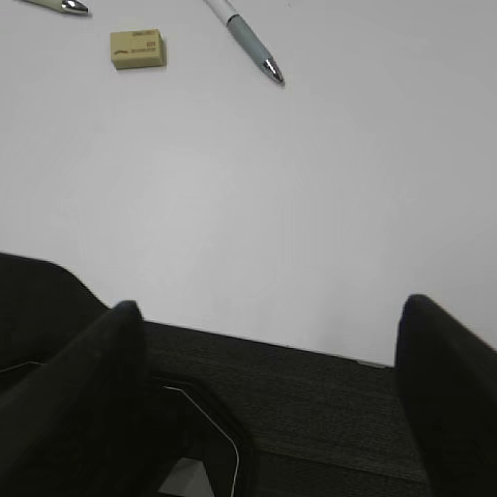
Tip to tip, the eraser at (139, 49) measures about 0.03 m.
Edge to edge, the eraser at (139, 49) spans 0.02 m.
